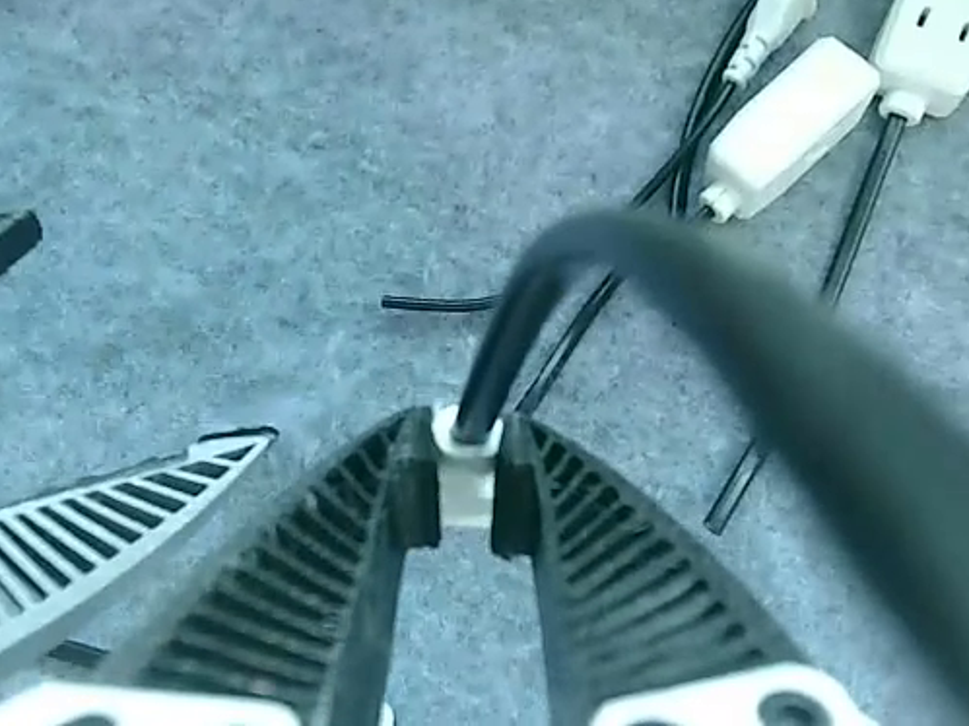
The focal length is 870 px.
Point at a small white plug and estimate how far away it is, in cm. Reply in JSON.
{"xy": [467, 482], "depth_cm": 12.2}
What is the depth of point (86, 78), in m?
0.289
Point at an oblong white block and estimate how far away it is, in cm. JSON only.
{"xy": [791, 125], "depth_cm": 23.4}
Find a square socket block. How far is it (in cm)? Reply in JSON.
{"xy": [944, 24], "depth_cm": 24.8}
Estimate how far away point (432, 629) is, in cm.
23.2
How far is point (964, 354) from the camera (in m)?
0.240
